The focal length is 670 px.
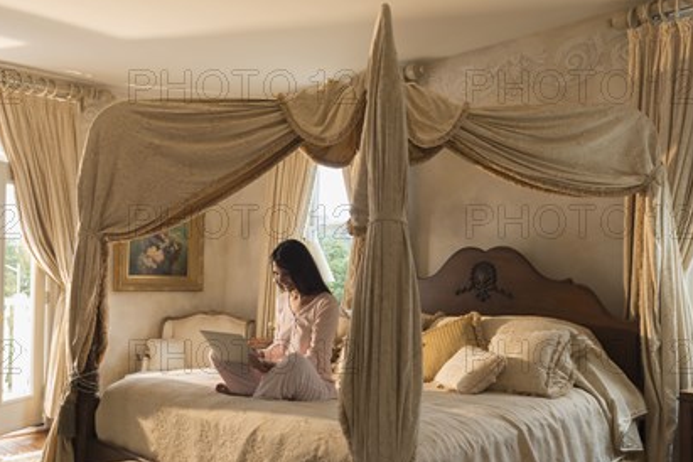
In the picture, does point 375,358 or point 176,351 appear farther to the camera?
point 176,351

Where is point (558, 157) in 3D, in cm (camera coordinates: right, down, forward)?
(94, -32, 310)

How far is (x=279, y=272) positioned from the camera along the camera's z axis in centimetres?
355

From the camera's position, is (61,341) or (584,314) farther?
(61,341)

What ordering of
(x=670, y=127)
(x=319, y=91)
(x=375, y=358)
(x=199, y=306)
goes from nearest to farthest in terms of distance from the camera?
(x=375, y=358)
(x=319, y=91)
(x=670, y=127)
(x=199, y=306)

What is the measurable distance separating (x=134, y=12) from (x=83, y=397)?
7.92 ft

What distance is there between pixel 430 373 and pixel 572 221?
1438 mm

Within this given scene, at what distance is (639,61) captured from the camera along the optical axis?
162 inches

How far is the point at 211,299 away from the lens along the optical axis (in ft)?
21.5

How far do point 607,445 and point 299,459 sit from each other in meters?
1.73

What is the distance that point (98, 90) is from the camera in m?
5.74

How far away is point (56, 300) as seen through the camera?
5.51 meters

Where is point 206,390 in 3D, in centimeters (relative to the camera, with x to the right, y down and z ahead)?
(-67, 76, 311)

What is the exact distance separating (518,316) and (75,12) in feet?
11.0

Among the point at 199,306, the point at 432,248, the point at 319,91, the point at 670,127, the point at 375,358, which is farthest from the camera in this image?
the point at 199,306

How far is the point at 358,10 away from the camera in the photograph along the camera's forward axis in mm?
4233

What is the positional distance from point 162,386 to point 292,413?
88 centimetres

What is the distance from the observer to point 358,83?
104 inches

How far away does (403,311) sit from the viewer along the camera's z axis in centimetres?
218

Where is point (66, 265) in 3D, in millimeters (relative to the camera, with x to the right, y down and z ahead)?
(-2315, 284, 5376)

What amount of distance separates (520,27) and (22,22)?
3.24m

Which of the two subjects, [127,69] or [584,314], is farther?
[127,69]

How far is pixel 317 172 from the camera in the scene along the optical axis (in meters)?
5.97
